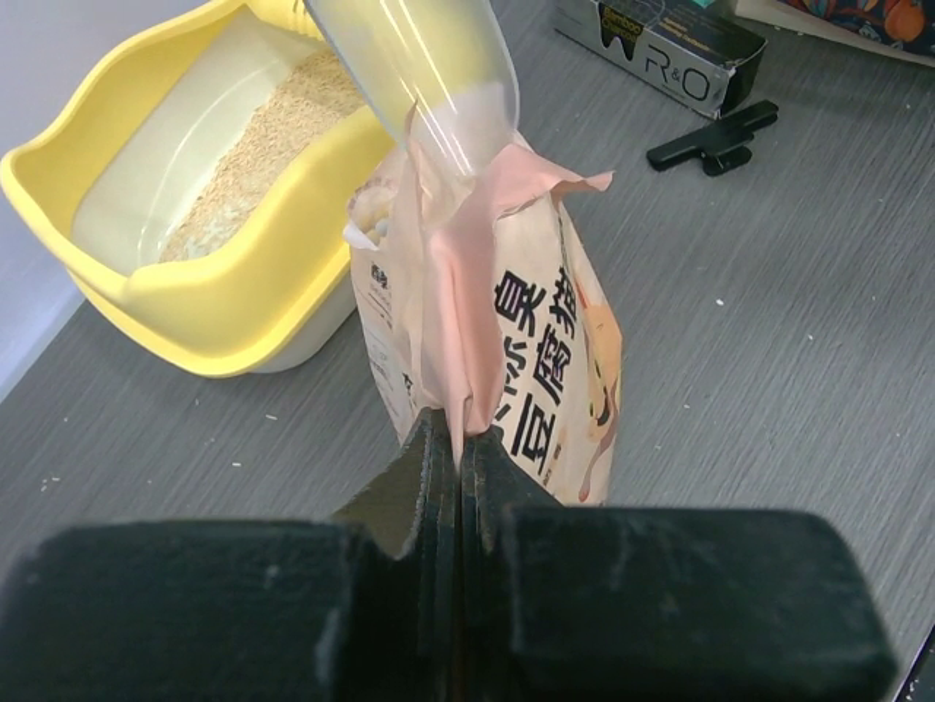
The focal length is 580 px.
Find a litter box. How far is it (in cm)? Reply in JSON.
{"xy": [102, 186], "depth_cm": 50.0}
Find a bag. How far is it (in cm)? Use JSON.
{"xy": [436, 285], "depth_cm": 13.8}
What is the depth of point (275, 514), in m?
0.440
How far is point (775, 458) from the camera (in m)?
0.367
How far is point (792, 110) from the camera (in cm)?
44.3
